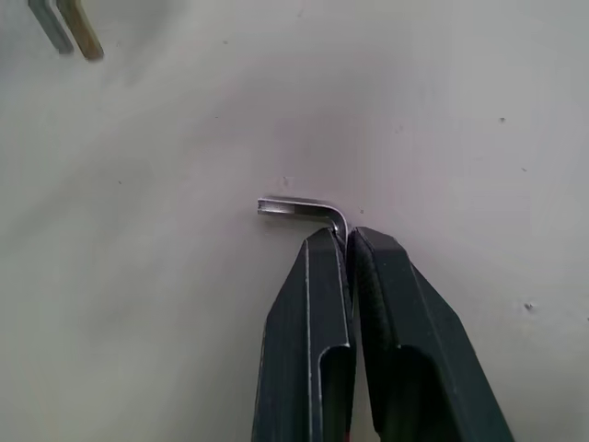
Looking at the surface at <305, 300> and the loose hex key @ <299, 207>, the one further back is the loose hex key @ <299, 207>.
Looking at the surface at <386, 284> and the surface at <90, 257>, the one further back is the surface at <90, 257>.
Looking at the surface at <353, 356> and the surface at <128, 199>, the one further back is the surface at <128, 199>.
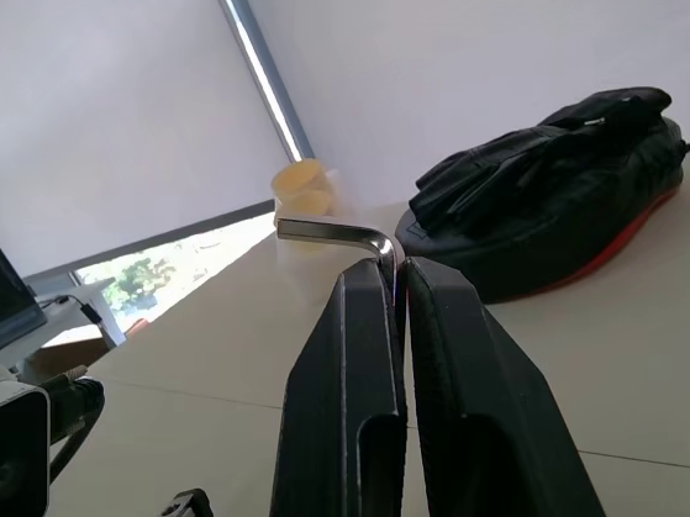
Looking at the bent short leg @ <332, 232> and the surface at <469, 336>, the one further back is the bent short leg @ <332, 232>.
Looking at the surface at <558, 242> and the surface at <333, 190>, the one further back is the surface at <333, 190>.
Looking at the surface at <230, 25> and the surface at <465, 336>, the one further back is the surface at <230, 25>.
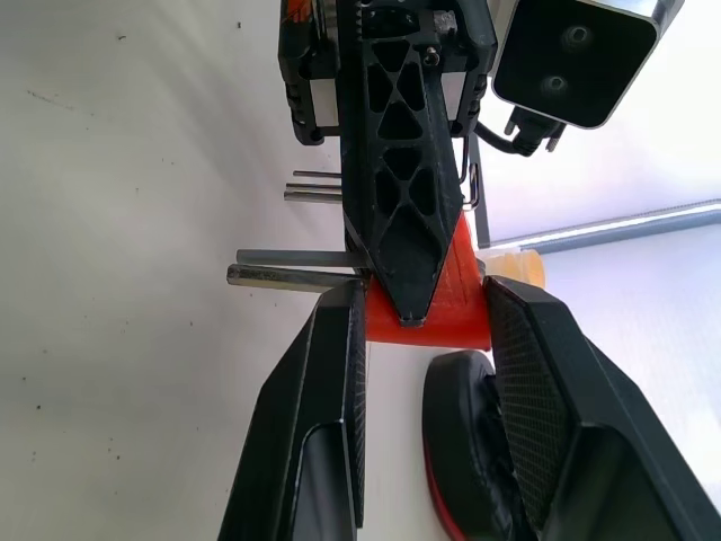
Looking at the surface at <322, 98> and the holder @ <445, 317>, the one further back is the surface at <322, 98>.
Looking at the surface at <423, 129> and the surface at <170, 76>, the one further back is the surface at <170, 76>.
Looking at the protruding rods @ <294, 272> and the surface at <232, 124>, the one further back is the surface at <232, 124>.
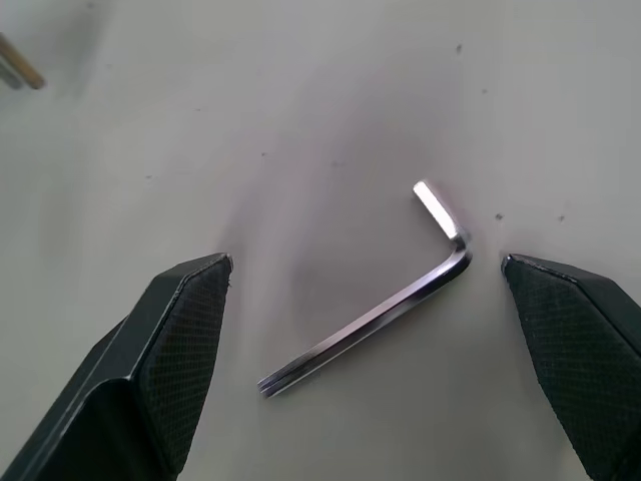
Looking at the surface at <455, 351> and the surface at <137, 370>, the one further back is the surface at <455, 351>.
Looking at the loose hex key @ <378, 315> and the surface at <598, 307>, the one further back is the loose hex key @ <378, 315>.
Looking at the surface at <534, 402> and the surface at <121, 15>, the one further back is the surface at <121, 15>.
